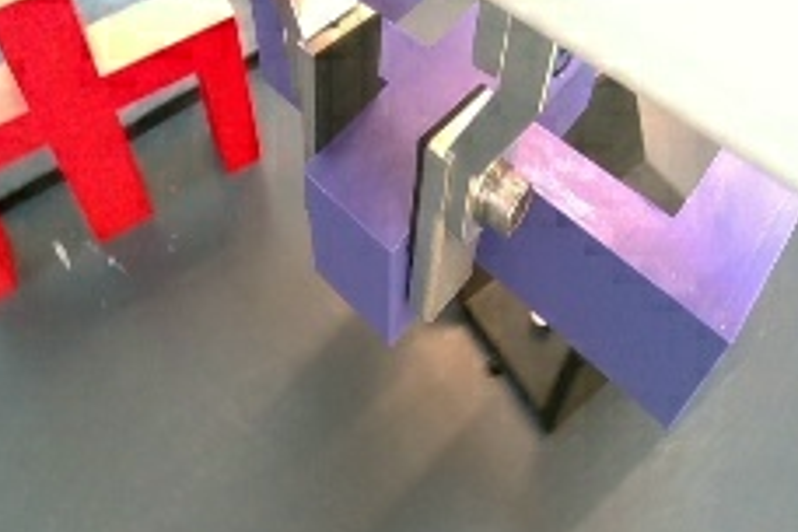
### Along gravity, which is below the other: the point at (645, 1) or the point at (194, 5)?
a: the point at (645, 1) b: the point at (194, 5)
b

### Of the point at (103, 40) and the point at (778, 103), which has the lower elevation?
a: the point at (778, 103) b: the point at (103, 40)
b

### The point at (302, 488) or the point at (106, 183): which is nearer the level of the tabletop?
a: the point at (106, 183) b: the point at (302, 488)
b

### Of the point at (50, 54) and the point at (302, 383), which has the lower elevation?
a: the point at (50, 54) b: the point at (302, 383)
b

